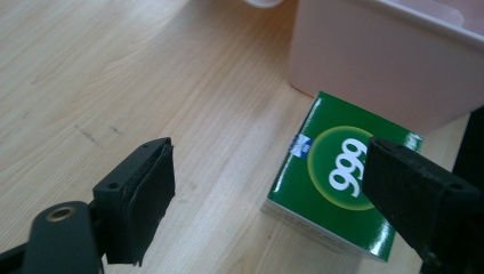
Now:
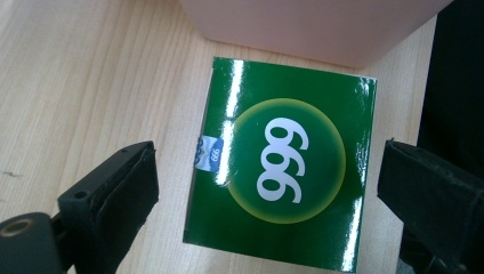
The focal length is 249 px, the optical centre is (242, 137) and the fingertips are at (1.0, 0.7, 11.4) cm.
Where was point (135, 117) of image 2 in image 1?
[222, 120]
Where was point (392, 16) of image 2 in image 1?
[437, 104]
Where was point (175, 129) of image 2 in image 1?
[250, 138]
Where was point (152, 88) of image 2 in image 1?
[241, 106]
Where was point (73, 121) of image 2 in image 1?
[176, 109]
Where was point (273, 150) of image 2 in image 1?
[345, 157]
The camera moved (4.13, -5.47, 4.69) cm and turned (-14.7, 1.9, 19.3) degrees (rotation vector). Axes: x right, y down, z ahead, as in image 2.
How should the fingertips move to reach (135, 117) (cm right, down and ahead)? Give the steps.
Same point in image 1: (222, 120)
Lens distortion: small
With the camera's turn undone = (222, 120) rotated by (14.7, -1.9, -19.3) degrees = (197, 64)
Shift in x = 197 - 135 = 62 px
Pixels from centre = 197 - 242 = -45 px
Depth = (focal length × move right - pixels from centre × move ahead) / shift = (249 × 4.13 - (-45) × 4.69) / 62 = (1028.37 - (-211.05)) / 62 = 1239.42 / 62 = 20.0 cm
Right of the camera = (x - centre x) × depth / focal length = (135 - 242) × 20.0 / 249 = -8.6 cm
Down from the camera = (y - centre y) × depth / focal length = (117 - 137) × 20.0 / 249 = -1.6 cm
From the fingertips = (right, down, depth) - fingertips = (-8.6, -1.6, 20.0) - (1.0, 0.7, 11.4) = (-9.6, -2.3, 8.6) cm
Would the fingertips close on that exact spot? no
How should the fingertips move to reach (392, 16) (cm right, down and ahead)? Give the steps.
Same point in image 1: (437, 104)
Lens distortion: small
With the camera's turn undone = (437, 104) rotated by (14.7, -1.9, -19.3) degrees = (409, -31)
Shift in y = -31 - 16 = -47 px
Pixels from centre = -31 - 137 = -168 px
Depth = (focal length × move down - pixels from centre × move ahead) / shift = (249 × (-5.47) - (-168) × 4.69) / (-47) = (-1362.03 - (-787.92)) / (-47) = -574.11 / (-47) = 12.2 cm
Right of the camera = (x - centre x) × depth / focal length = (392 - 242) × 12.2 / 249 = 7.3 cm
Down from the camera = (y - centre y) × depth / focal length = (16 - 137) × 12.2 / 249 = -5.9 cm
From the fingertips = (right, down, depth) - fingertips = (7.3, -5.9, 12.2) - (1.0, 0.7, 11.4) = (6.3, -6.6, 0.8) cm
Would the fingertips close on that exact spot? no
